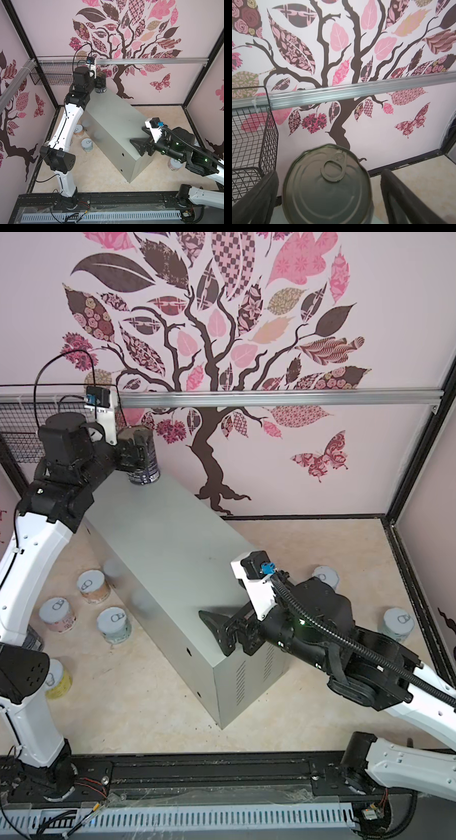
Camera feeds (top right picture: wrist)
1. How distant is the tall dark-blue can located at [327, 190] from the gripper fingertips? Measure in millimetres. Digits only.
16
